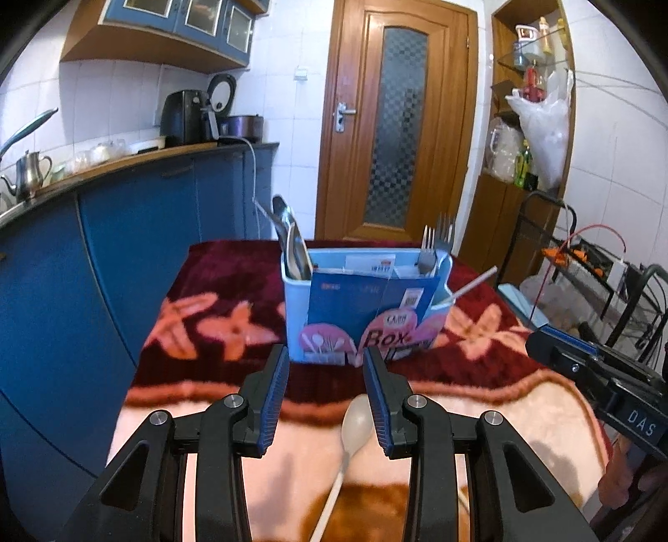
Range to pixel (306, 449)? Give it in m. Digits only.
0.188
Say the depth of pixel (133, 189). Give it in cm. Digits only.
49.1
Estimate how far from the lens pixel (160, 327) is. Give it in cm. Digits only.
29.1
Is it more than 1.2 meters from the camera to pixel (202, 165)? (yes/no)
No
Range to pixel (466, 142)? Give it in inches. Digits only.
46.4
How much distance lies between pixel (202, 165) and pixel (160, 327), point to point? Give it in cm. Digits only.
72.1
